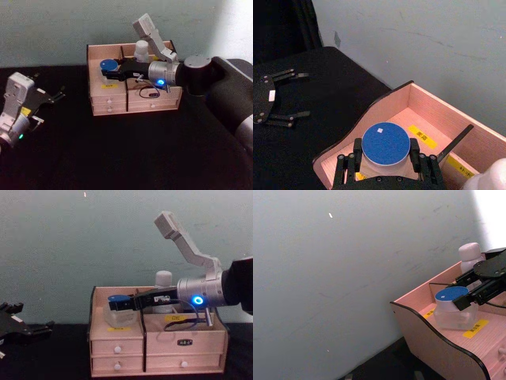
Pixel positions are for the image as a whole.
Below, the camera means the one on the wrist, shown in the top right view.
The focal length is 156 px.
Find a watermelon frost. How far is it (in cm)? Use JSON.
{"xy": [385, 144], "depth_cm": 14.9}
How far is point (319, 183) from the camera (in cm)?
27.1
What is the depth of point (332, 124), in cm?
37.3
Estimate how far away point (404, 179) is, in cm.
10.2
